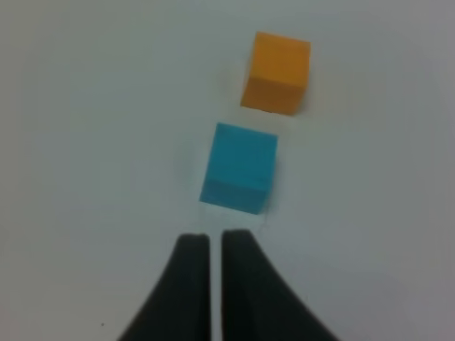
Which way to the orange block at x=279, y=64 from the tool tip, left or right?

Right.

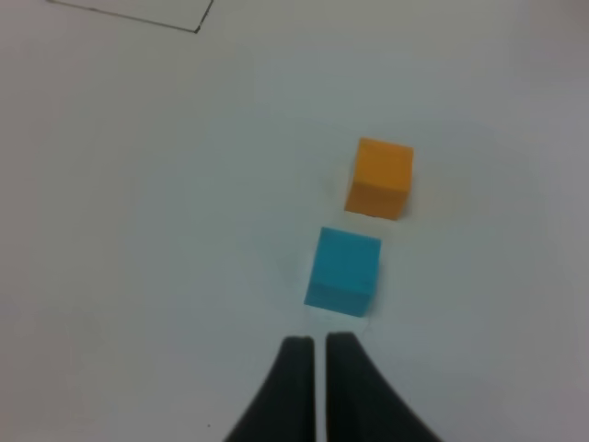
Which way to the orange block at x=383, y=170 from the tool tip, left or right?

Right.

